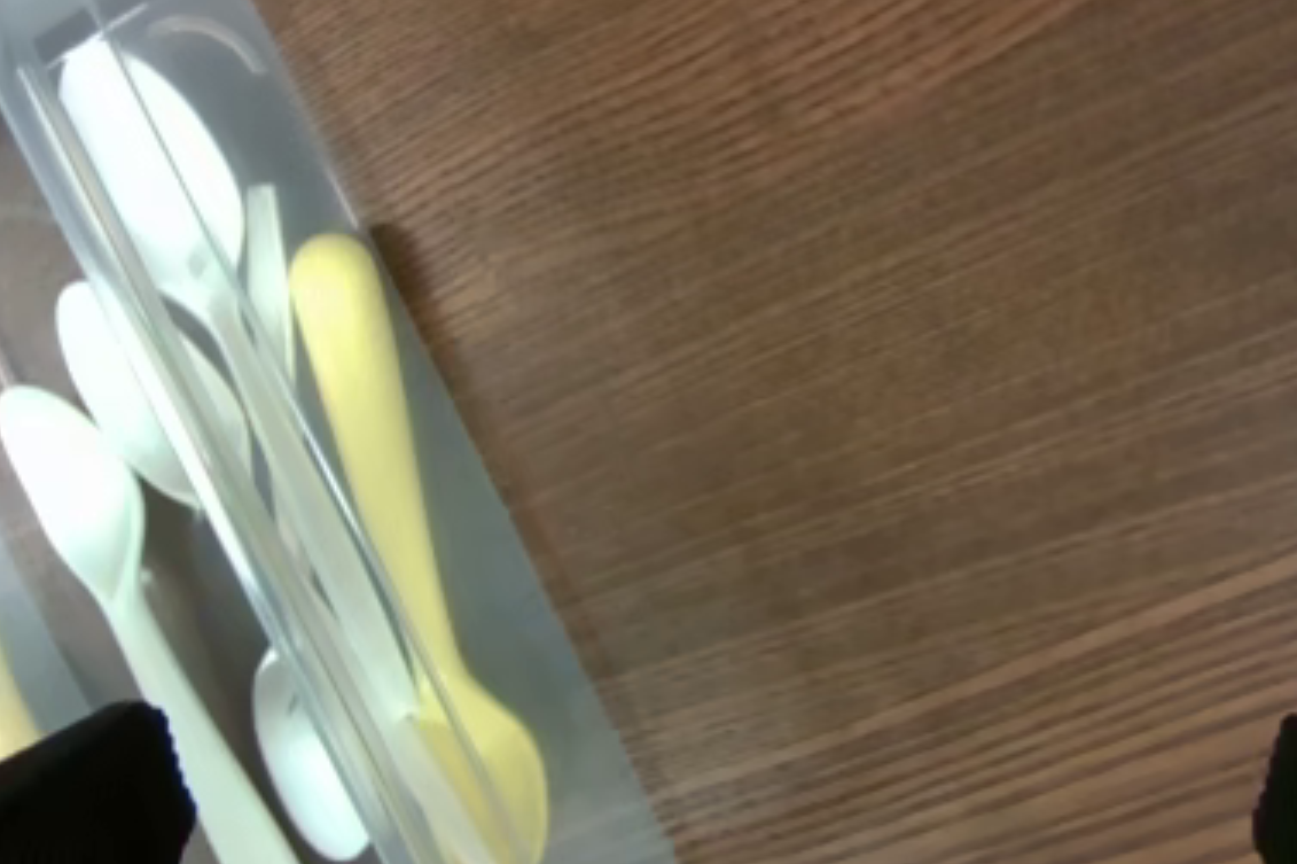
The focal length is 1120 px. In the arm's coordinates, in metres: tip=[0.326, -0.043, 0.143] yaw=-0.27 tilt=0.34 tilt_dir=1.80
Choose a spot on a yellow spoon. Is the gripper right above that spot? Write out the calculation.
Yellow spoon: at (342, 311)
Where the gripper would land: (840, 421)
Error right in the image ~ -0.110 m
Error up in the image ~ 0.023 m
Image right, in the arm's axes = (cos(yaw), sin(yaw)) = (cos(-0.27), sin(-0.27)) = (0.964, -0.267)
Image up, in the arm's axes = (-sin(yaw), cos(yaw)) = (0.267, 0.964)
Move = error right * image right + error up * image up = -0.110 * (0.964, -0.267) + 0.023 * (0.267, 0.964) = (-0.100, 0.052) m
Goal = tip + move = (0.326, -0.043) + (-0.100, 0.052) = (0.226, 0.009) m
Distance to move = sqrt((-0.100)**2 + 0.052**2) = 0.113 m
Lined up (within 0.02 m)? 0.113 >= 0.02, so no
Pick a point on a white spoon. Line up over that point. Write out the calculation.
White spoon: at (84, 493)
Where the gripper would land: (840, 421)
Error right in the image ~ -0.180 m
Error up in the image ~ -0.023 m
Image right, in the arm's axes = (cos(yaw), sin(yaw)) = (cos(-0.27), sin(-0.27)) = (0.964, -0.267)
Image up, in the arm's axes = (-sin(yaw), cos(yaw)) = (0.267, 0.964)
Move = error right * image right + error up * image up = -0.180 * (0.964, -0.267) + (-0.023) * (0.267, 0.964) = (-0.180, 0.026) m
Goal = tip + move = (0.326, -0.043) + (-0.180, 0.026) = (0.146, -0.017) m
Distance to move = sqrt((-0.180)**2 + 0.026**2) = 0.182 m
Already lined up (within 0.02 m)? 0.182 >= 0.02, so no
